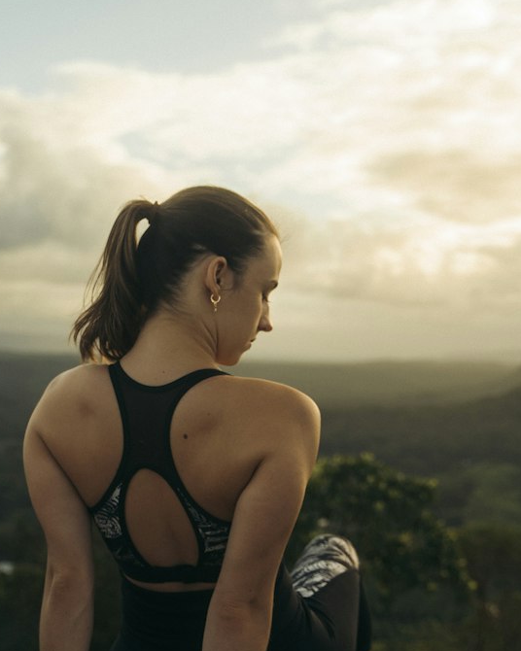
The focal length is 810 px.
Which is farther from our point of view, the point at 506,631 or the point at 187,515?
the point at 506,631

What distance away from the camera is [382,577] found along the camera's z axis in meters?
15.0

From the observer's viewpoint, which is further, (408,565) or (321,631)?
(408,565)

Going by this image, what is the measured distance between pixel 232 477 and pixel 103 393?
62 centimetres

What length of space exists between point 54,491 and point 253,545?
921 mm

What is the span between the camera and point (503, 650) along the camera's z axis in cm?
2467

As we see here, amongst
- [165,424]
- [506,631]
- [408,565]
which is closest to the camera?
[165,424]

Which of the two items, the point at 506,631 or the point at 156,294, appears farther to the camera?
the point at 506,631

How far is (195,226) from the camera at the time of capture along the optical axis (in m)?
3.15

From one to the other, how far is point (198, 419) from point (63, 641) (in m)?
1.11

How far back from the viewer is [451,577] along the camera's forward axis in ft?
49.9

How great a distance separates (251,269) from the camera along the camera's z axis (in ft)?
10.6

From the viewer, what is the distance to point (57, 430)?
3243 millimetres

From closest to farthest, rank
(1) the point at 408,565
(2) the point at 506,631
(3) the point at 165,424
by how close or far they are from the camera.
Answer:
(3) the point at 165,424 → (1) the point at 408,565 → (2) the point at 506,631

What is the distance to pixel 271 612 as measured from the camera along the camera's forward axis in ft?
10.1

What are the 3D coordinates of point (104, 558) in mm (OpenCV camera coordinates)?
(-5124, 7664, 26131)

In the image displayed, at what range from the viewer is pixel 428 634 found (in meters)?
35.0

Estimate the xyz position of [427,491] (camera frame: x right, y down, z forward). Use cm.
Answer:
(308, 308, 1486)

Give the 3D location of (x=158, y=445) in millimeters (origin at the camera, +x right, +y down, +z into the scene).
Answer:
(-384, 457, 3034)

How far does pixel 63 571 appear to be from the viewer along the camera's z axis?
3227 mm

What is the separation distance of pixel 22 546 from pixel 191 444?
34220 mm

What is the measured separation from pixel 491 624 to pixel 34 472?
24.8 m

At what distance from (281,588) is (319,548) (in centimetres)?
94
